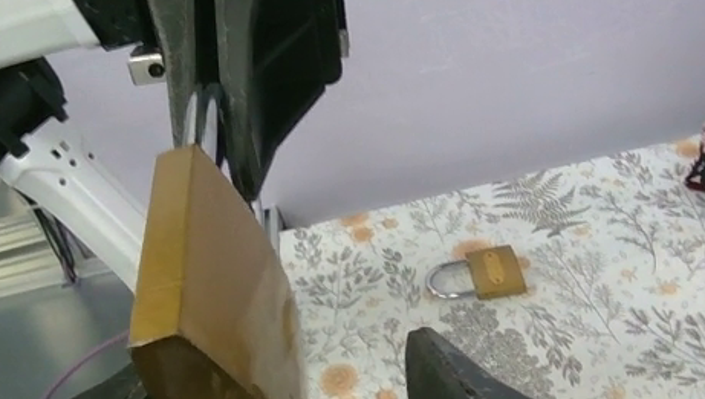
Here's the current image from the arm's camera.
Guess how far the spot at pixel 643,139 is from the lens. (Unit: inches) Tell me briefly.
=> Depth: 35.9 in.
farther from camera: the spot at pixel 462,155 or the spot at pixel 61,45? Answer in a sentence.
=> The more distant is the spot at pixel 462,155.
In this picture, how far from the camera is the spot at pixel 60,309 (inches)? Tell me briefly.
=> Somewhere near 32.8 in.
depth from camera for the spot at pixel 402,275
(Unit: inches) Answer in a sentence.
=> It's about 29.8 in away.
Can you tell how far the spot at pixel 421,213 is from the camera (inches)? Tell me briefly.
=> Roughly 33.1 in.
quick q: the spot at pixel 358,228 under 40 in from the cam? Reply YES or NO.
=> YES
